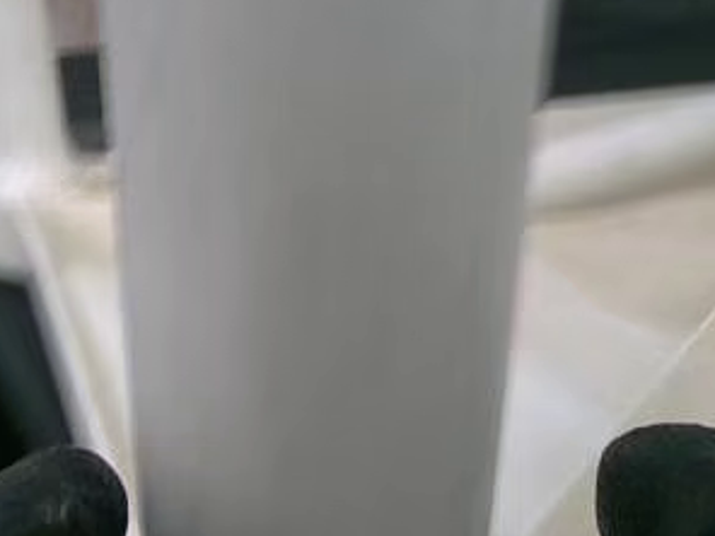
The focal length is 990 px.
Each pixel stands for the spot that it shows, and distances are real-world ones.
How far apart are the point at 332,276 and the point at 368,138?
0.037 feet

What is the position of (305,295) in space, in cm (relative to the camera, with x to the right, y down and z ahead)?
(-0.4, 0.2, 8.0)

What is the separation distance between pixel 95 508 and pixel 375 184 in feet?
0.120

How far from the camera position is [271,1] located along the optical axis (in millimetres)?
73

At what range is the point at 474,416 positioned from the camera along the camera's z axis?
89 mm

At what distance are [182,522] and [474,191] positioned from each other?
0.040 metres

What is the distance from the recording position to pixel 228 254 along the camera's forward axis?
8.0 centimetres

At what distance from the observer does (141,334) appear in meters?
0.090

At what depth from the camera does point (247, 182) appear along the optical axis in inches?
3.06

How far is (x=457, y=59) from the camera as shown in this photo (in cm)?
7.7

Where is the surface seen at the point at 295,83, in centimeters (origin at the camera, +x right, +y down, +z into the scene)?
(-0.5, -1.3, 7.5)

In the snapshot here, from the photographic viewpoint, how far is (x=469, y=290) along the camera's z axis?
0.085 m

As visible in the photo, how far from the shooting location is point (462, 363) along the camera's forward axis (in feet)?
0.284

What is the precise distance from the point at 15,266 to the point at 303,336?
0.939 feet

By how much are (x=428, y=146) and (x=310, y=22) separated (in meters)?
0.013

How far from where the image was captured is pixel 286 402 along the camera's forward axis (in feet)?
0.272

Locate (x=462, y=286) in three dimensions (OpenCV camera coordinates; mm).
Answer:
(9, 2, 84)
